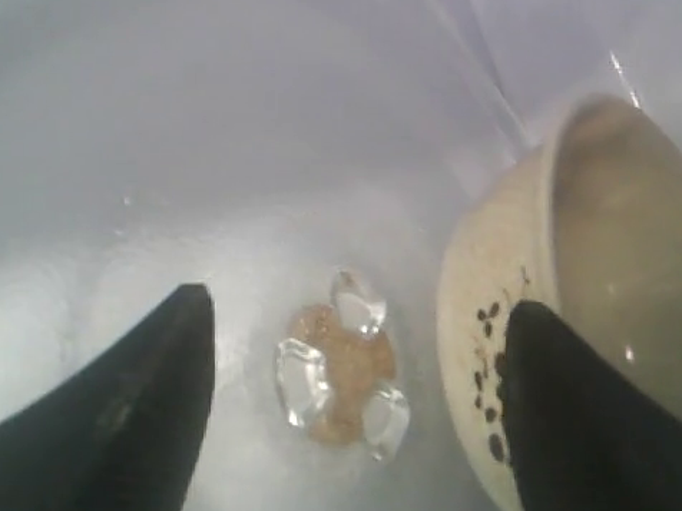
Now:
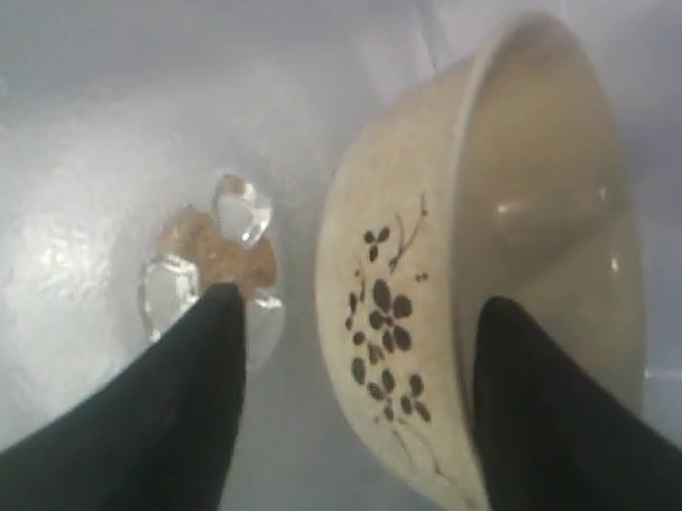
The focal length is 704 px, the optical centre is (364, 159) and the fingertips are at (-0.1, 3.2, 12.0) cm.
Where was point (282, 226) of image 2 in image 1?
[398, 321]
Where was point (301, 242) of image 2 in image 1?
[417, 337]
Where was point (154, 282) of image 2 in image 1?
[287, 367]
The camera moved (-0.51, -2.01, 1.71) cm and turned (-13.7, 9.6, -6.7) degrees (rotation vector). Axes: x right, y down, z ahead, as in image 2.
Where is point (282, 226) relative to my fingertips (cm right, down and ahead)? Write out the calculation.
Match in image 1: (398, 321)
Lens distortion: small
Corrected for the turn = (398, 321) rotated by (13.7, -9.6, 6.7) degrees = (271, 146)
Disparity in y = 146 - 226 = -80 px
Pixels from centre = 146 - 159 = -13 px
Depth = (focal length * move down - pixels from centre * move ahead) / disparity = (704 * (-2.01) - (-13) * 1.71) / (-80) = (-1415.04 - (-22.23)) / (-80) = -1392.81 / (-80) = 17.4 cm
Right of the camera = (x - centre x) * depth / focal length = (282 - 364) * 17.4 / 704 = -2.0 cm
Down from the camera = (y - centre y) * depth / focal length = (226 - 159) * 17.4 / 704 = 1.7 cm
From the fingertips = (right, down, depth) - fingertips = (-2.0, 1.7, 17.4) - (-0.1, 3.2, 12.0) = (-1.9, -1.5, 5.4) cm
Between the fingers? no
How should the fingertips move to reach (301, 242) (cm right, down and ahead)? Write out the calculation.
Match in image 1: (417, 337)
Lens distortion: small
Corrected for the turn = (417, 337) rotated by (13.7, -9.6, 6.7) degrees = (288, 163)
Disparity in y = 163 - 242 = -79 px
Pixels from centre = 163 - 159 = 4 px
Depth = (focal length * move down - pixels from centre * move ahead) / disparity = (704 * (-2.01) - 4 * 1.71) / (-79) = (-1415.04 - 6.84) / (-79) = -1421.88 / (-79) = 18.0 cm
Right of the camera = (x - centre x) * depth / focal length = (301 - 364) * 18.0 / 704 = -1.6 cm
Down from the camera = (y - centre y) * depth / focal length = (242 - 159) * 18.0 / 704 = 2.1 cm
From the fingertips = (right, down, depth) - fingertips = (-1.6, 2.1, 18.0) - (-0.1, 3.2, 12.0) = (-1.5, -1.1, 6.0) cm
Between the fingers? no
